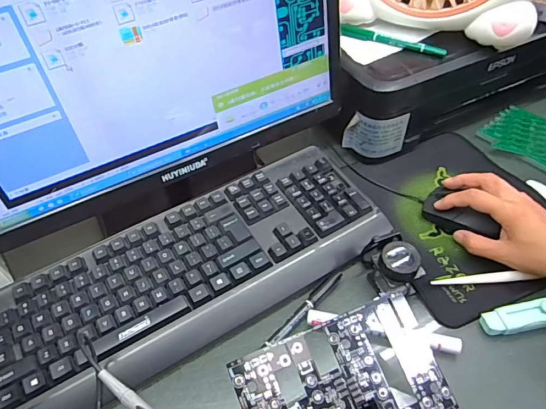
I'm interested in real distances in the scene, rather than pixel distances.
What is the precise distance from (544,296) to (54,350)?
1.562 ft

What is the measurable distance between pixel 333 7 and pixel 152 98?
222mm

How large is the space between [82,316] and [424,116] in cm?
47.3

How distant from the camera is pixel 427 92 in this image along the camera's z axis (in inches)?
20.56

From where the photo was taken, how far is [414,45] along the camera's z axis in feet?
1.740

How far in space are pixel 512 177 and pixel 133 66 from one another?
464 millimetres

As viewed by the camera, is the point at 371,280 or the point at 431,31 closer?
the point at 371,280

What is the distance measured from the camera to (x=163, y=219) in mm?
476

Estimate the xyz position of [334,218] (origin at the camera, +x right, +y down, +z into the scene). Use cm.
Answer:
(6.9, 1.6, 48.0)

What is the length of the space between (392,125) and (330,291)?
8.90 inches

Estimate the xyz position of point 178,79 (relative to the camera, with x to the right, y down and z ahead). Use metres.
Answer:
(-0.097, -0.127, 0.430)

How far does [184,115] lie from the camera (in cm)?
45.2

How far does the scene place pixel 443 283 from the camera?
449 millimetres

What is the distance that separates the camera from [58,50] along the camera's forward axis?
36.2cm

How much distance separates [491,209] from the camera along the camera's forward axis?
1.463ft

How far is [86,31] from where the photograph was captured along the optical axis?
36.7 centimetres

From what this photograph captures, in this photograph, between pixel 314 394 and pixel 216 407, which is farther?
pixel 216 407

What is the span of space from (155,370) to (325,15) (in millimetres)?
412

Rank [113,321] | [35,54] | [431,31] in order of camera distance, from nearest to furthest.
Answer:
[35,54] < [113,321] < [431,31]

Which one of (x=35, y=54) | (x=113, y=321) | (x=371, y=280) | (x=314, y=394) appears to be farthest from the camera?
(x=371, y=280)

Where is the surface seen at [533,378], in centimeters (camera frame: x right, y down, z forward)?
(23.4, 15.7, 38.4)

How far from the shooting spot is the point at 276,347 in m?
0.333

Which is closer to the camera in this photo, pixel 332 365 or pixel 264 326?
pixel 332 365
